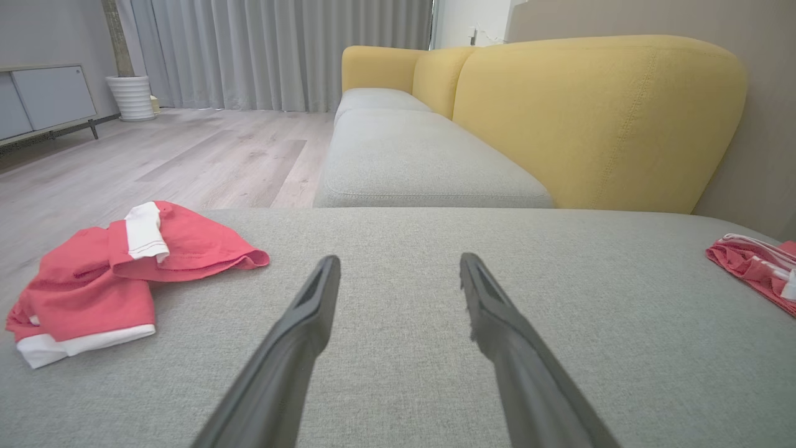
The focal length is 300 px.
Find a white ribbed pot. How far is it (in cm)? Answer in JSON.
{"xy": [128, 88], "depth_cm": 254.0}
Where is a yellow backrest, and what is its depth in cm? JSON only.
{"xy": [609, 111], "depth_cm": 61.3}
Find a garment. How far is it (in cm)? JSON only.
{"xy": [84, 308], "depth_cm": 23.2}
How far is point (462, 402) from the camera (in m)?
0.21
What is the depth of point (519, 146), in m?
0.95
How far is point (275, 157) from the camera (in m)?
1.94
